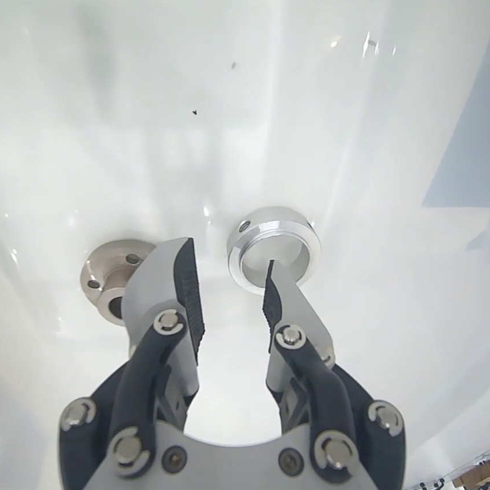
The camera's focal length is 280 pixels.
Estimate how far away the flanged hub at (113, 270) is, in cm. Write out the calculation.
Physical size ≈ 4.0 cm
Edges: (97, 309), (126, 239)
Size in the image = sqrt((126 - 97)^2 + (309 - 239)^2) = 76 px
Distance from the camera = focal length * physical size / size in the image = 280 * 4.0 / 76 = 14.7 cm
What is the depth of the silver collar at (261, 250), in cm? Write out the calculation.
Physical size ≈ 4.8 cm
Edges: (227, 258), (319, 238)
Size in the image = sqrt((319 - 227)^2 + (258 - 238)^2) = 94 px
Distance from the camera = focal length * physical size / size in the image = 280 * 4.8 / 94 = 14.3 cm
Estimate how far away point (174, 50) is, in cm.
9.8
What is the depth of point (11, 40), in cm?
9.1
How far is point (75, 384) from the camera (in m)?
0.227
